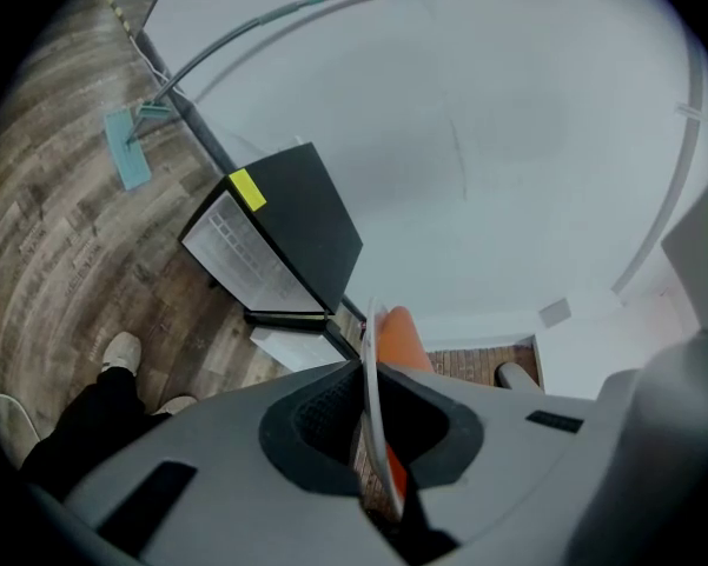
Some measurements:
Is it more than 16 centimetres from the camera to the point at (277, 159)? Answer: Yes.
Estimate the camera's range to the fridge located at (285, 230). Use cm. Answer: Around 37.8 centimetres.
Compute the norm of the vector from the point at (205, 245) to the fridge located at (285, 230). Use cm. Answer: Around 40.5 centimetres.
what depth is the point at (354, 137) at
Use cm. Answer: Around 46.1 centimetres.
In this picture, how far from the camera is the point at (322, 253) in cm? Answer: Around 48.5 centimetres.
